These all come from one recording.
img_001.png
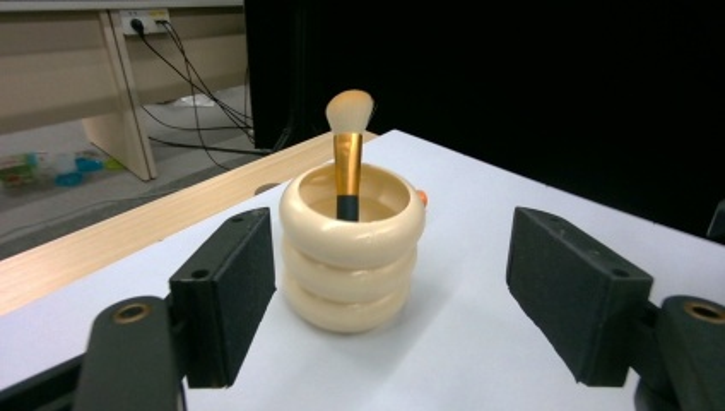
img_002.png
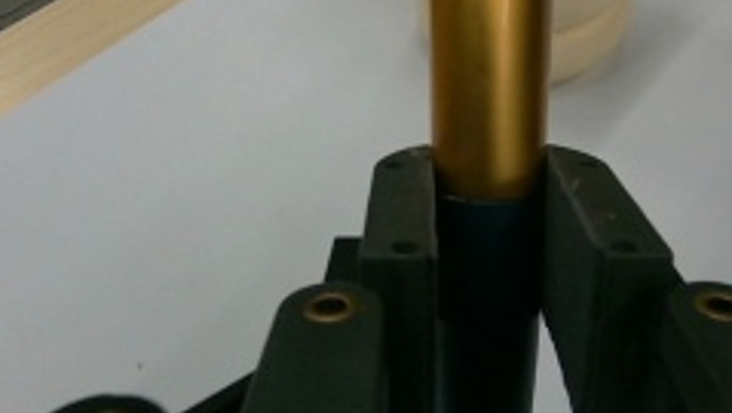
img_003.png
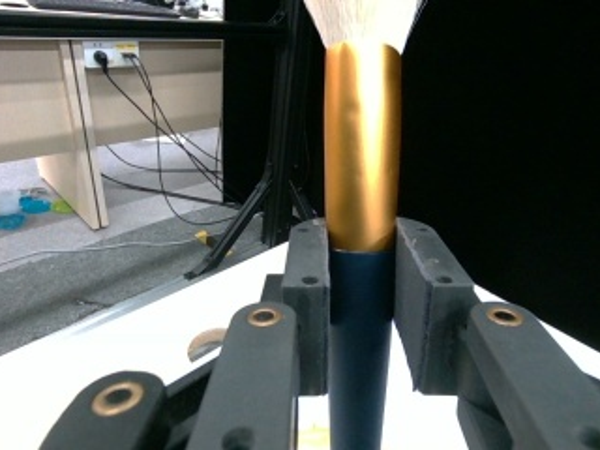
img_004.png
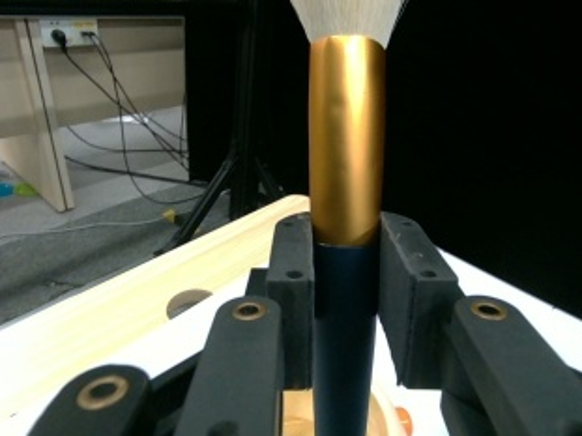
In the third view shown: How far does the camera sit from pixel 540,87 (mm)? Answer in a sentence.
Its depth is about 689mm.
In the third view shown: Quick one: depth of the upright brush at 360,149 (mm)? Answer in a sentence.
It's 87mm away.
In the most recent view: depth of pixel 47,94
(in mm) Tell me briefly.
1381mm or so.
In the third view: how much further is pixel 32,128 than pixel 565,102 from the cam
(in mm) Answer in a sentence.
The gap is 679mm.
